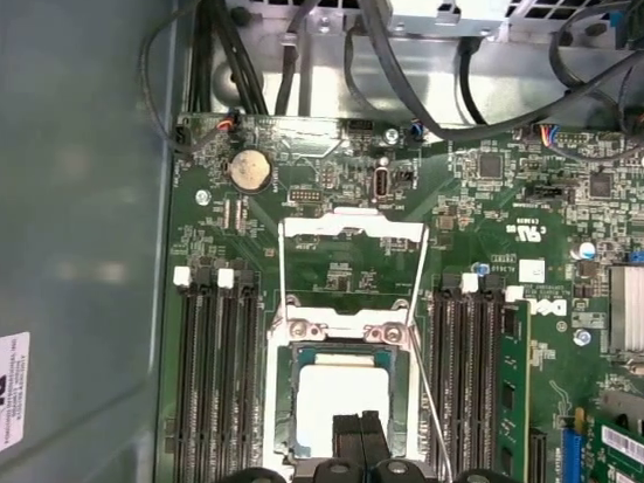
Q1. How far is the cpu cover seen at 353,219 from me, looking through this camera?
A1. about 23.1 cm

Q2. Tell me the distance between the camera and the smooth grey case wall seen at 66,195.
A2. about 14.2 cm

Q3. whats closer to the camera the point at 229,116 or the point at 73,246
A3. the point at 73,246

